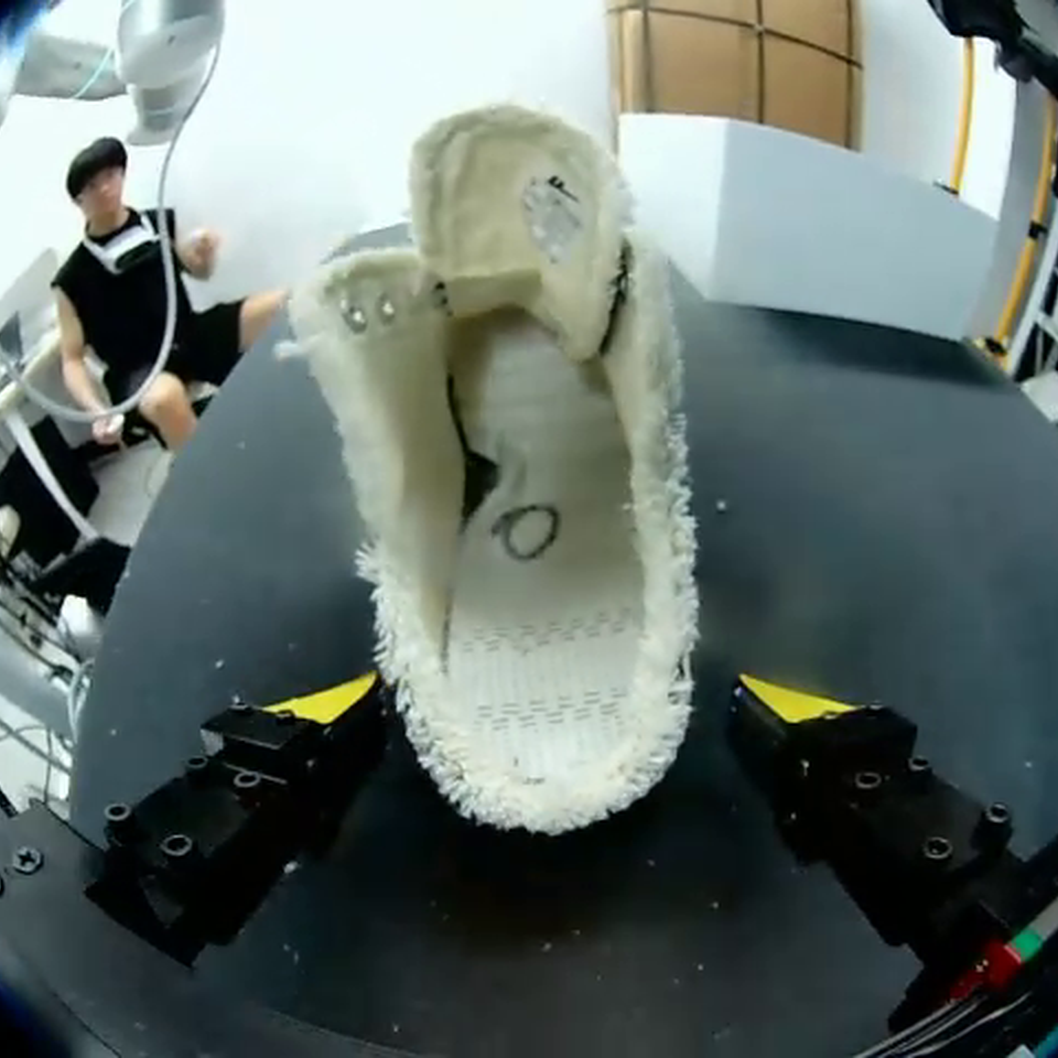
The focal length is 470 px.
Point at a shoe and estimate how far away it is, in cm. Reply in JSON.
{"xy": [521, 488], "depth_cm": 17.0}
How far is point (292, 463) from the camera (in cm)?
20.2
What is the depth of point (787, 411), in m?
0.219
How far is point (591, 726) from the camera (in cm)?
11.2
